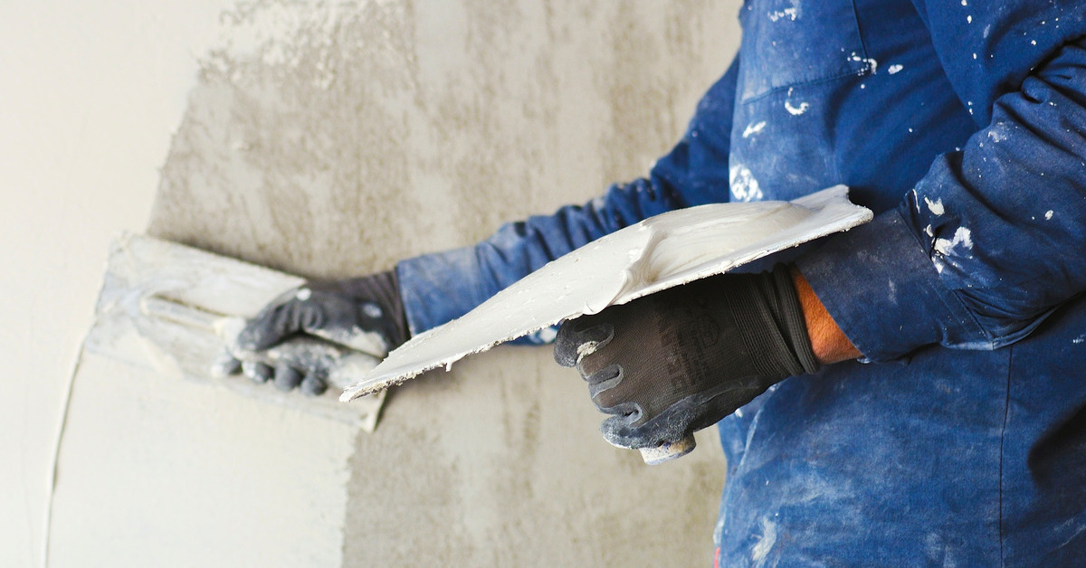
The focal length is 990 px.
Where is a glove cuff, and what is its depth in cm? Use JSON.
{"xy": [771, 322], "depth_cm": 69.2}
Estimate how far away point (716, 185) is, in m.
0.991
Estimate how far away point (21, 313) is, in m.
1.032
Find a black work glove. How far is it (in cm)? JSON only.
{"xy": [686, 355], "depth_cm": 68.2}
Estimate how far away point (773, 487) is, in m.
0.759
